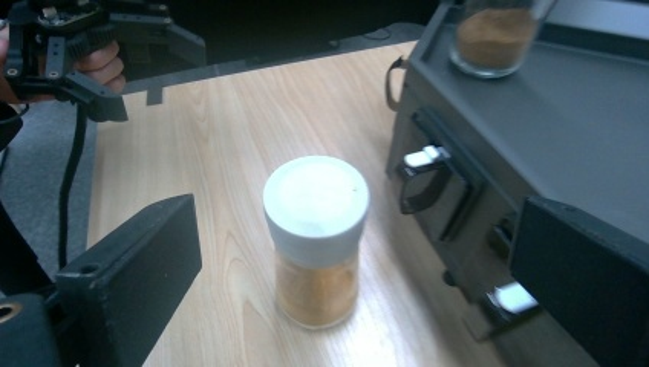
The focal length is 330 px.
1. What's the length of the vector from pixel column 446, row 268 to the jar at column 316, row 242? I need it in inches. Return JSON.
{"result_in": 7.2}
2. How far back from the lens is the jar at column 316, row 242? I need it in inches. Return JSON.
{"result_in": 9.2}
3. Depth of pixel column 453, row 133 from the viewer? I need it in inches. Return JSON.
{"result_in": 11.0}
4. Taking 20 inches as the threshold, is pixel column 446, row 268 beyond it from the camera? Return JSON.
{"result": false}
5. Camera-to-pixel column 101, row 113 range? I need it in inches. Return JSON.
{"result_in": 12.8}
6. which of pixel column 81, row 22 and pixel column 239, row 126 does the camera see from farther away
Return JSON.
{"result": "pixel column 239, row 126"}
